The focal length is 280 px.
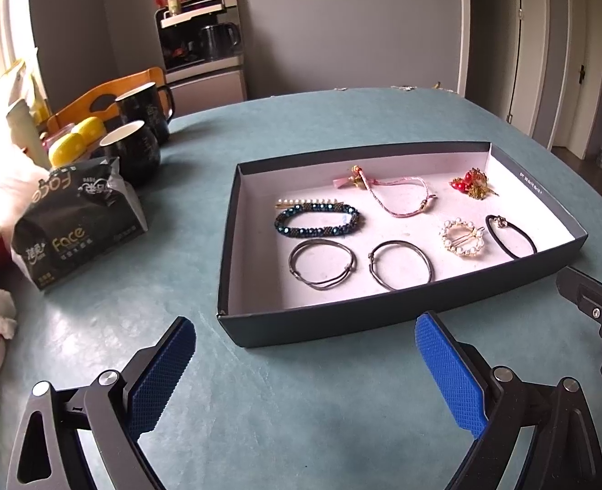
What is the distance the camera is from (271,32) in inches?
43.07

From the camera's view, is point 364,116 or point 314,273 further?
point 364,116

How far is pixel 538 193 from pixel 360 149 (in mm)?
192

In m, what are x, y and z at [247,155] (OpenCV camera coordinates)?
(-0.072, -0.121, 0.361)

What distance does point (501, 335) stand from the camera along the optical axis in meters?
0.148

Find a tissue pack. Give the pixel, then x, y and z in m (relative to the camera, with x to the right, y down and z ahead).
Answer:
[79, 226], at (-0.216, -0.017, 0.210)

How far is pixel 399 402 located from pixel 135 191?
1.266 feet

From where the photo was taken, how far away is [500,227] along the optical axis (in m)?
0.214

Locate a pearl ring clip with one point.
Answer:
[462, 238]

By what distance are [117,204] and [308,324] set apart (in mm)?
215

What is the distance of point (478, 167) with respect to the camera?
0.281 metres

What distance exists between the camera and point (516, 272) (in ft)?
0.493

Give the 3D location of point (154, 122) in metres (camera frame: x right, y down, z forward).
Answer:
(-0.258, -0.214, 0.410)

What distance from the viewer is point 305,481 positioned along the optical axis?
0.348 feet

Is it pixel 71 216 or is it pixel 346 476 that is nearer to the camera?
pixel 346 476

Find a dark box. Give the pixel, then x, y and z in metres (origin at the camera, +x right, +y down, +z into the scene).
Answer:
(397, 310), at (0.056, 0.039, 0.154)

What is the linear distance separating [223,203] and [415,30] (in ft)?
5.174

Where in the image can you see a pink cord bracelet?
(400, 194)

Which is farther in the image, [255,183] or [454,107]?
[454,107]

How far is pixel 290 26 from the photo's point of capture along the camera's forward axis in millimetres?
1081

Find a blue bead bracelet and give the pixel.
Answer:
(316, 220)

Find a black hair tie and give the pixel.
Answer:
(511, 236)

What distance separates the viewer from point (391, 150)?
0.263 metres
